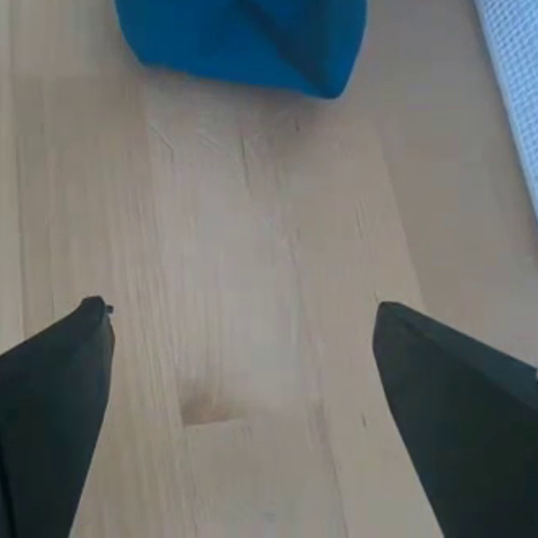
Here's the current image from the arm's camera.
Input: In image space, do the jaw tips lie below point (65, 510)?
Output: No.
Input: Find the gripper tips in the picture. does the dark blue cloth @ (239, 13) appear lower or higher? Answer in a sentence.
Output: The dark blue cloth @ (239, 13) is higher in the picture.
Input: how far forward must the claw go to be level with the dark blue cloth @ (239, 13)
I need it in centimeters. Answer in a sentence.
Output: In the gripper's forward direction, the gap from the tips to the dark blue cloth @ (239, 13) measures 10.2 cm.
